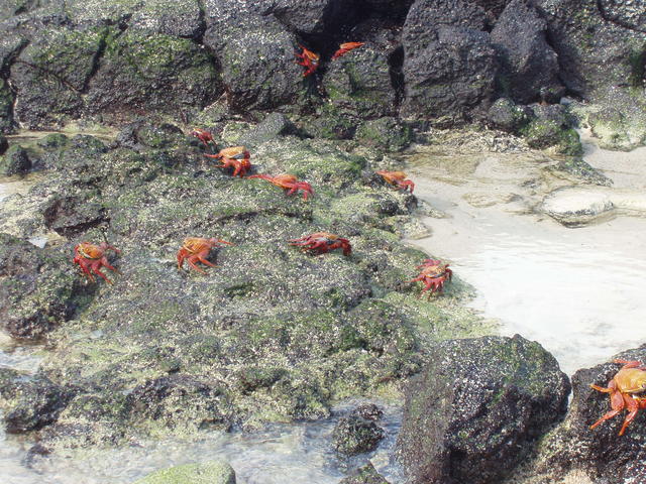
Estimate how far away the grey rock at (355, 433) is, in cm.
442.6
